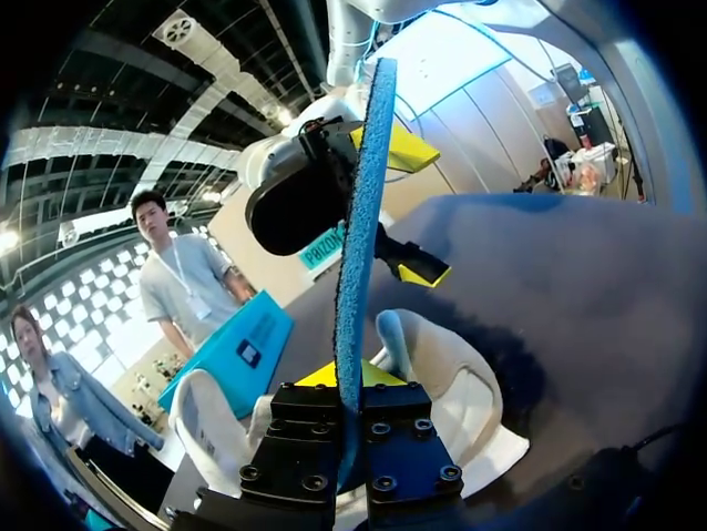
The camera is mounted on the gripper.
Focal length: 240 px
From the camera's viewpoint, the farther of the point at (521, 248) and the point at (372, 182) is the point at (521, 248).
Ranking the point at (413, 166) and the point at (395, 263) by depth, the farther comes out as the point at (395, 263).
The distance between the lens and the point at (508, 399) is 12.2 centimetres.
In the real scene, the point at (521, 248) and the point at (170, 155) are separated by 579.0 centimetres, point to point.
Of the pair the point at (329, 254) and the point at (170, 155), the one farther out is the point at (170, 155).
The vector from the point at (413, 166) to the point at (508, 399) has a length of 16.7 centimetres.
